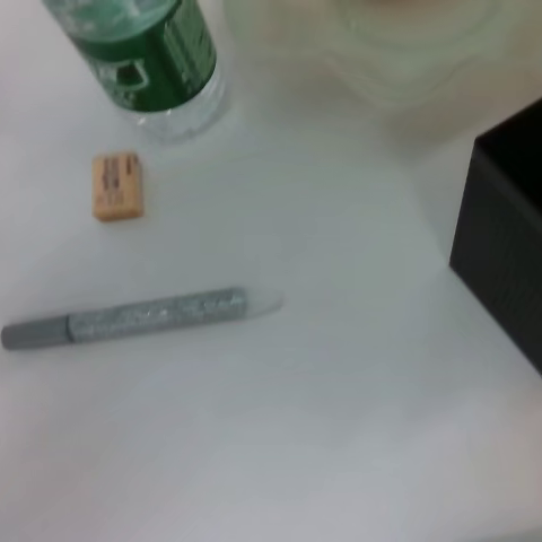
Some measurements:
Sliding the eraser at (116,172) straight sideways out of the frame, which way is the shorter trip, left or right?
Left.

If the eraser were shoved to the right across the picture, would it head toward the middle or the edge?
The middle.

